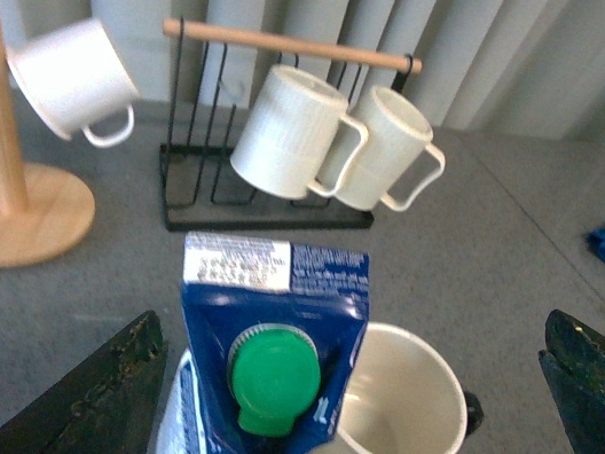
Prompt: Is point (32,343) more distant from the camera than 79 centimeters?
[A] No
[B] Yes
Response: [A]

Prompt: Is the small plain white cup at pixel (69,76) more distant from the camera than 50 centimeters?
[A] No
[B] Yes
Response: [A]

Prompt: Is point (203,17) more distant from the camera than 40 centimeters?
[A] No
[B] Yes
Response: [B]

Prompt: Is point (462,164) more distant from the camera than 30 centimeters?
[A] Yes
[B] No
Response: [A]

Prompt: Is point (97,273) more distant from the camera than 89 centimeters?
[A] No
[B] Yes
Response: [A]

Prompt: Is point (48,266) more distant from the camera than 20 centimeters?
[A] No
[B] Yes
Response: [B]

